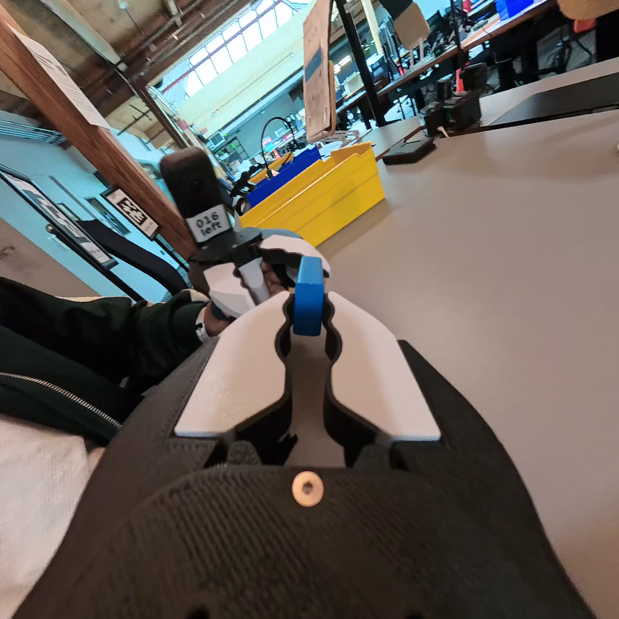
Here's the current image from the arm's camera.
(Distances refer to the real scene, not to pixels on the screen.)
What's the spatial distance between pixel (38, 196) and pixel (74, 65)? Taking depth into account, pixel (38, 196) and pixel (74, 65) are 5.54 m apart.
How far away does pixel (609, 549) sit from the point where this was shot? In this image, the depth of pixel (609, 549) is roughly 0.11 m.
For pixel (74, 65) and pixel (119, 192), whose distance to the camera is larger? Between pixel (74, 65) and pixel (119, 192), the object deeper in the scene is pixel (74, 65).
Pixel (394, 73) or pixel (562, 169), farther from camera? Given pixel (394, 73) and pixel (562, 169), the farther one from the lens is pixel (394, 73).
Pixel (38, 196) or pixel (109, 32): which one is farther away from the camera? Of pixel (38, 196) and pixel (109, 32), the one sitting further away is pixel (109, 32).
